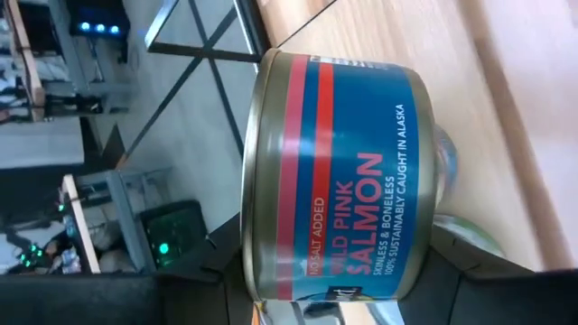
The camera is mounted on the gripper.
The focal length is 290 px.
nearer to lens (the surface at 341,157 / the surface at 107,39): The surface at 341,157
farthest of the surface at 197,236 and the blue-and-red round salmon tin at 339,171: The surface at 197,236
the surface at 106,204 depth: 8.3ft
